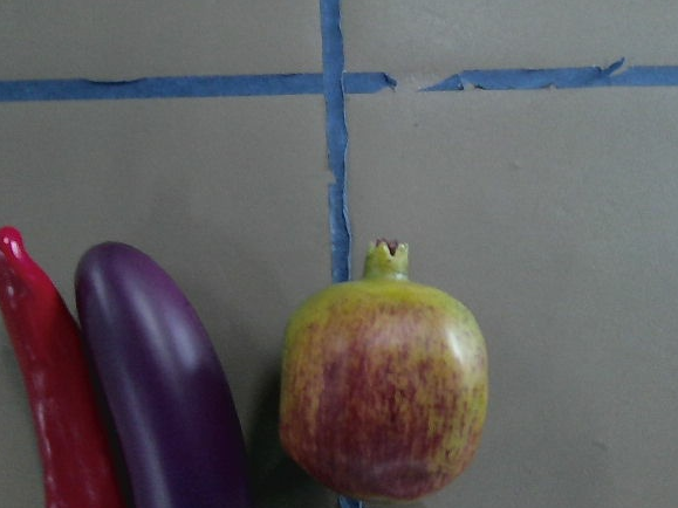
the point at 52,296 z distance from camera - 19.7 cm.
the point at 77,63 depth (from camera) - 24.2 cm.
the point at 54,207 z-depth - 23.3 cm.
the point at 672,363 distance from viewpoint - 23.7 cm.
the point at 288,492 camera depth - 22.0 cm.
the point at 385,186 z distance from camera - 24.2 cm.
